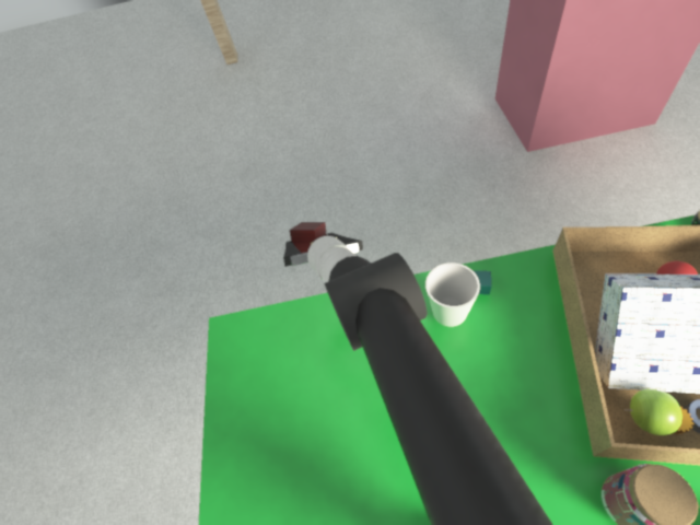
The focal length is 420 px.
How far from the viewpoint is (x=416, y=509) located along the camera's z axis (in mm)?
621

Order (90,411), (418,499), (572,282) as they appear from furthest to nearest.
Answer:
(90,411) → (572,282) → (418,499)

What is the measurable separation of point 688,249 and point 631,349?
0.316m

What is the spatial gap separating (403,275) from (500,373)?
0.402 metres

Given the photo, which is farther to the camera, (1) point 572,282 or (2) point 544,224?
(2) point 544,224

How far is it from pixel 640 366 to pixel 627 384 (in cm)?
3.4

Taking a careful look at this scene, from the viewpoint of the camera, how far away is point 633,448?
0.563 m

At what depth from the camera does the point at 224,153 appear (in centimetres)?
253.4

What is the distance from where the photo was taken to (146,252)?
2172 millimetres

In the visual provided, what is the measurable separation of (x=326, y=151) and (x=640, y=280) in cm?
199.4

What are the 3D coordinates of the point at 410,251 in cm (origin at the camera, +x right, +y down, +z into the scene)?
(28.1, -5.3, 192.6)

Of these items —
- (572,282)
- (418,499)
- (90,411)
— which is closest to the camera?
(418,499)

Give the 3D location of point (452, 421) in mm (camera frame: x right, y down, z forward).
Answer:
(64, 99, 259)

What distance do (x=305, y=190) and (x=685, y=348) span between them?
187.3 cm

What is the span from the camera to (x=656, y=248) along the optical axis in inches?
31.02

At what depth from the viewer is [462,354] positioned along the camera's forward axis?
742mm

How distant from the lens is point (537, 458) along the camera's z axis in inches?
24.97

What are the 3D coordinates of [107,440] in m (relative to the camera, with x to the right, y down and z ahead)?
(-0.952, 0.699, 1.636)

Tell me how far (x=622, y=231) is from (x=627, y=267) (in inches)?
3.02

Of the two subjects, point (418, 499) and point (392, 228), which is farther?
point (392, 228)

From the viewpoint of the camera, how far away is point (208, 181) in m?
2.415

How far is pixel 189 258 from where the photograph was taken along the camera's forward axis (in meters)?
2.102
